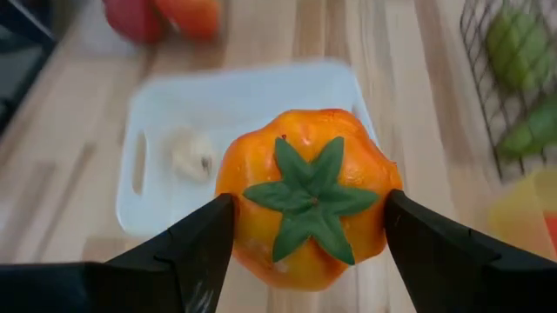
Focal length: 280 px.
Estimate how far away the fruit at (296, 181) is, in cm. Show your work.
Actual span: about 6.0 cm
Endpoints: (262, 128), (350, 264)
Apparent span = sqrt((350 - 262)^2 + (264 - 128)^2) = 162 px
Depth = focal length * actual span / apparent span = 280 * 6.0 / 162 = 10.4 cm
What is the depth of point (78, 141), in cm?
31.3
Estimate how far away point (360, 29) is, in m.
0.386
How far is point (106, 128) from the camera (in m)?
0.321
